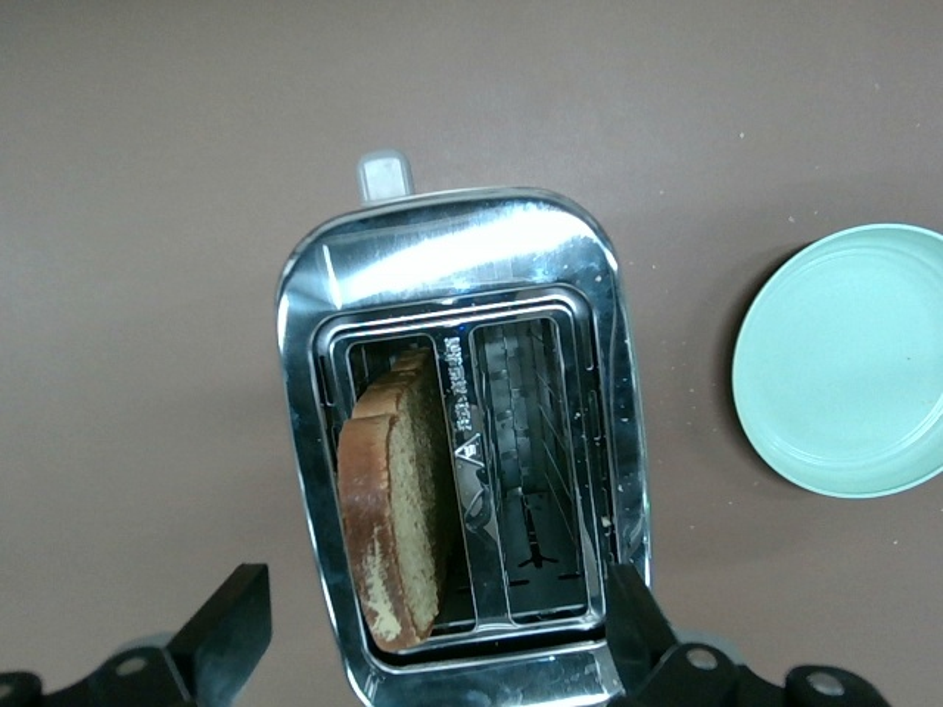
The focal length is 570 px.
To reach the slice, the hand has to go left.
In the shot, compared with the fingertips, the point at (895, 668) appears lower.
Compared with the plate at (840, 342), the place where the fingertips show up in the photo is lower.
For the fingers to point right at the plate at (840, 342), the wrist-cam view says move up.
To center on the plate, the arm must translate right.
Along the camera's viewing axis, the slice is 0.221 m out.
